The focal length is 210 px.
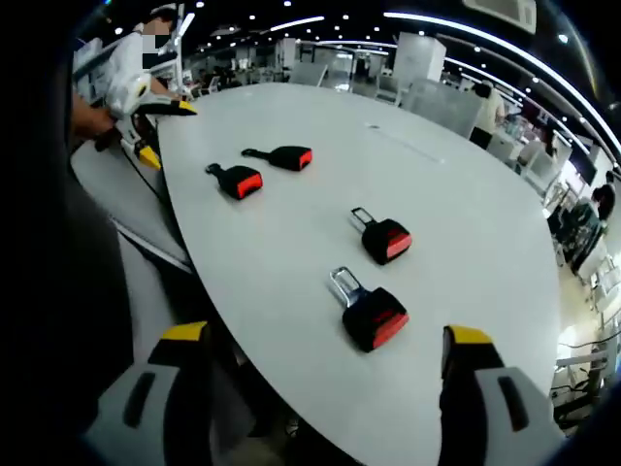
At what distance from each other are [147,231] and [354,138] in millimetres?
516

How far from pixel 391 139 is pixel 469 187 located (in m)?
0.27

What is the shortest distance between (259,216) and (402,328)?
228 millimetres

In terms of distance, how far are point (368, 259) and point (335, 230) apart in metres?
0.06

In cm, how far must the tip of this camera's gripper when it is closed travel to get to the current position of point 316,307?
7.2

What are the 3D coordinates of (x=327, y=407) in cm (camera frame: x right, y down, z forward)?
(0.9, 14.6, 13.1)

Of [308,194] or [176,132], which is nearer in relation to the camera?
[308,194]

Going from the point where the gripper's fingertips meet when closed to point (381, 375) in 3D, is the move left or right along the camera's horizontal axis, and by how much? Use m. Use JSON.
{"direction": "right", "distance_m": 0.056}

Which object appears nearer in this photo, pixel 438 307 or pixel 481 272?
pixel 438 307

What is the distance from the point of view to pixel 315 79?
4.556ft

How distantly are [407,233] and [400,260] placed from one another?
3.6cm

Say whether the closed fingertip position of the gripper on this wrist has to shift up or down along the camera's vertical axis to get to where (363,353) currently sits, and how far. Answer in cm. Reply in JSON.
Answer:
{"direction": "down", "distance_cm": 4.7}

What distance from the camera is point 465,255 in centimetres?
25.2

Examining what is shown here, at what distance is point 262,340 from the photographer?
170 millimetres

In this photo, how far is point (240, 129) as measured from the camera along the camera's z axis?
53.3 centimetres

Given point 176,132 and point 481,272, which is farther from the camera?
point 176,132

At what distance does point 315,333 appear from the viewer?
7.03 inches

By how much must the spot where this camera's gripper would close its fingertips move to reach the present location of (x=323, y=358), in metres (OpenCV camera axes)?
(0.002, 0.048, 0.037)

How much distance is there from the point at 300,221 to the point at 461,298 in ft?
0.78

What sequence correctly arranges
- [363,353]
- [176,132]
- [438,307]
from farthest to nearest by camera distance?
[176,132], [438,307], [363,353]

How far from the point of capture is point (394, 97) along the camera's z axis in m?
2.50

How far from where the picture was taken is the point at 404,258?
24.4 centimetres

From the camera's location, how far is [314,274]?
22.3 centimetres

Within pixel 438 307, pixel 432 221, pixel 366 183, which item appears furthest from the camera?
pixel 366 183

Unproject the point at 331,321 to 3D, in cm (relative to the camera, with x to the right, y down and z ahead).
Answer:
(1.4, 8.2, 18.7)

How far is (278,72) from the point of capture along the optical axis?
3.84 m

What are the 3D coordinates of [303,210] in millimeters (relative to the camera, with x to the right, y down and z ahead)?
(-20, -39, 293)
